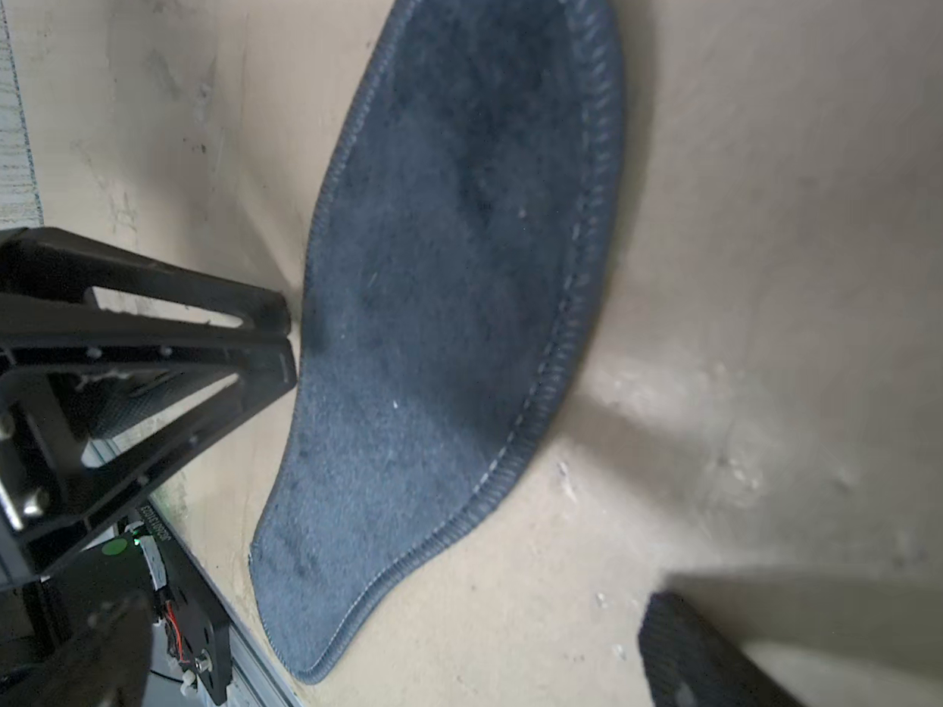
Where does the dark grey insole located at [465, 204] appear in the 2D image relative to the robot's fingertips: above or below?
above
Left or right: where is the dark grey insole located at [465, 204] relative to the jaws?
right
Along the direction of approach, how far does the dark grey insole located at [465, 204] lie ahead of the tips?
about 4.5 centimetres
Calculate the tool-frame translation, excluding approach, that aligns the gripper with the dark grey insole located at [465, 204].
1.3 centimetres right; 6.3 centimetres up
